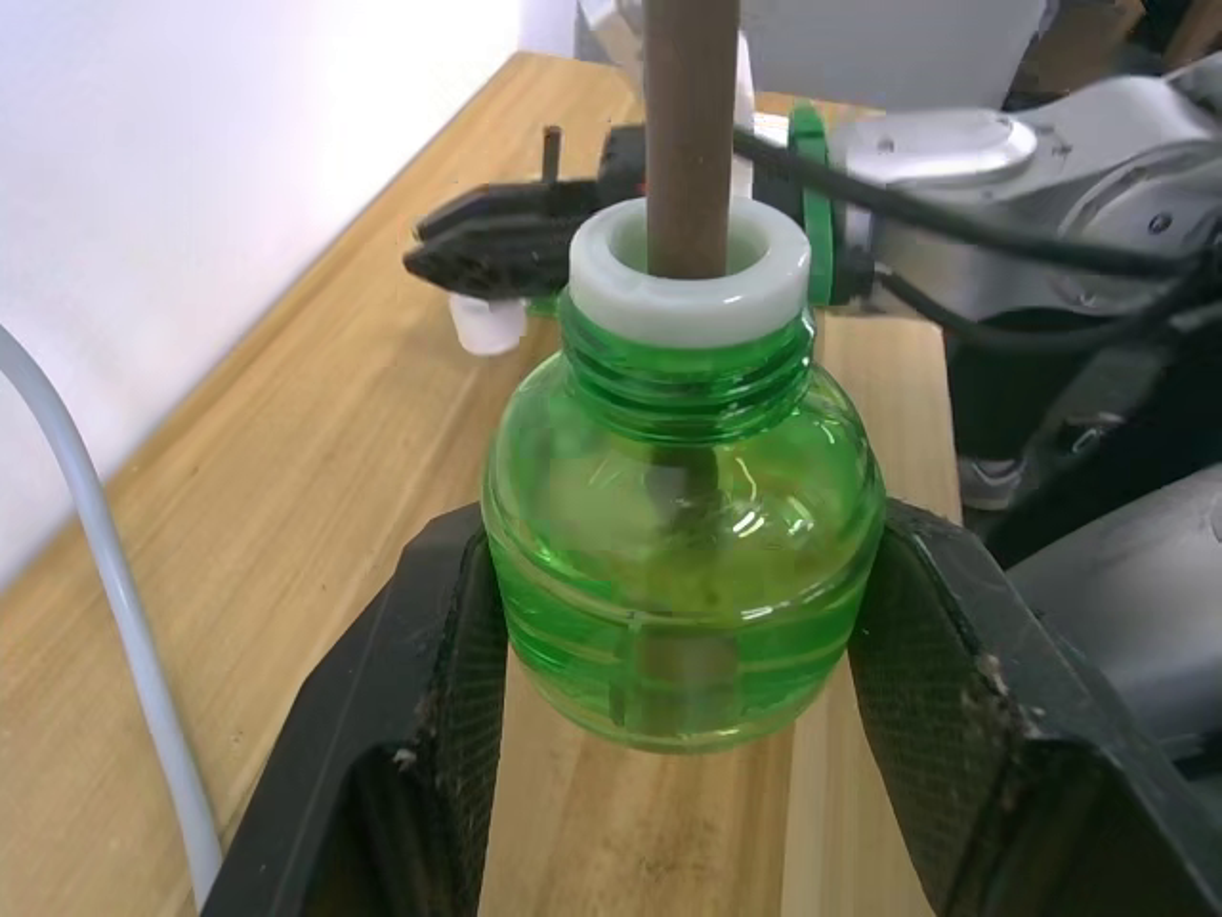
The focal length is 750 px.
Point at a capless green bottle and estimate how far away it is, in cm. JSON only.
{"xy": [678, 554], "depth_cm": 7.0}
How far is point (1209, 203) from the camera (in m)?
0.202
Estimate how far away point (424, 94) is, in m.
0.405
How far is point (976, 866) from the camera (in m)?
0.064
